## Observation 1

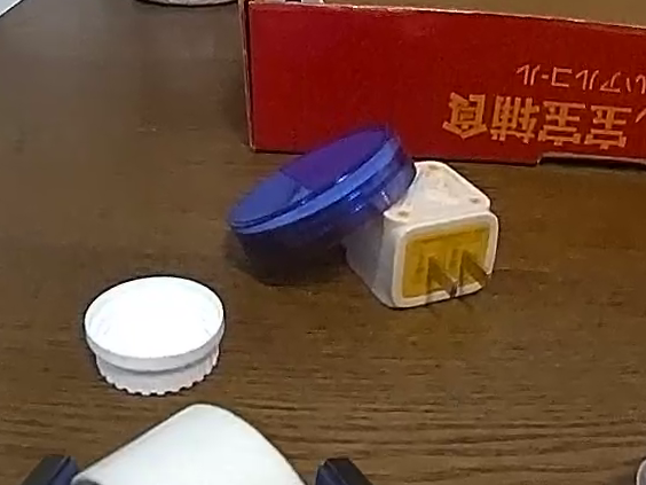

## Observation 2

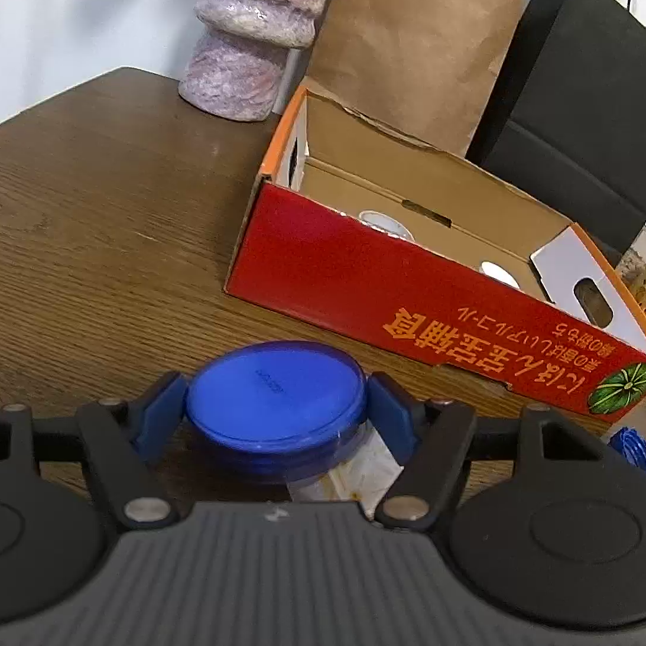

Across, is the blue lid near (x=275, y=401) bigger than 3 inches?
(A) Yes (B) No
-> B
